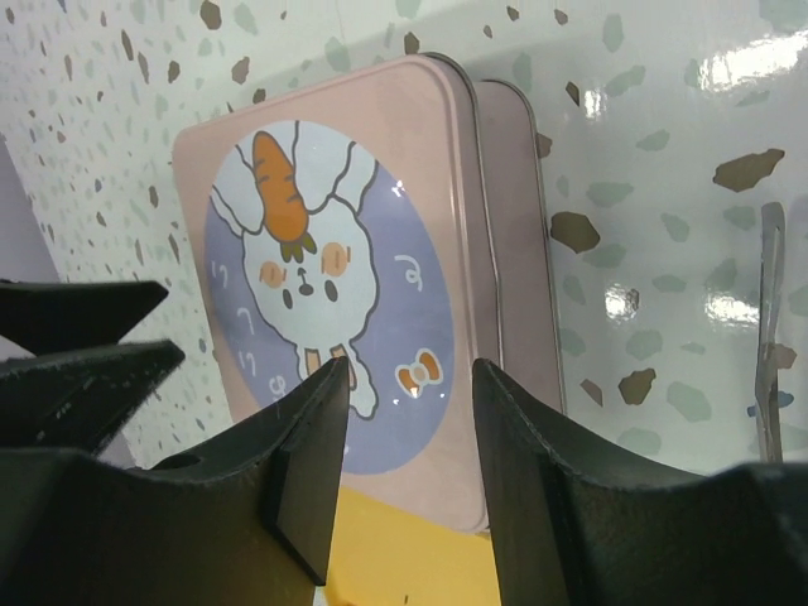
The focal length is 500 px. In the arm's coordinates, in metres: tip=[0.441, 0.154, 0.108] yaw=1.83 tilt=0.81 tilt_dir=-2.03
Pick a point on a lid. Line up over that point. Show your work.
Lid: pixel (317, 253)
Spot straight below the gripper: (466, 336)
Error right in the picture ≈ -0.075 m
Error up in the picture ≈ 0.018 m
Picture right, in the arm's axes = (cos(yaw), sin(yaw)) = (cos(1.83), sin(1.83)) = (-0.256, 0.967)
Picture up, in the arm's axes = (-sin(yaw), cos(yaw)) = (-0.967, -0.256)
Move = error right × picture right + error up × picture up = -0.075 × (-0.256, 0.967) + 0.018 × (-0.967, -0.256) = (0.002, -0.077) m
Target = tip + move = (0.441, 0.154) + (0.002, -0.077) = (0.443, 0.077) m
Length of the move = √(0.002² + (-0.077)²) = 0.077 m
Already lined up (within 0.02 m)? 0.077 ≥ 0.02, so no
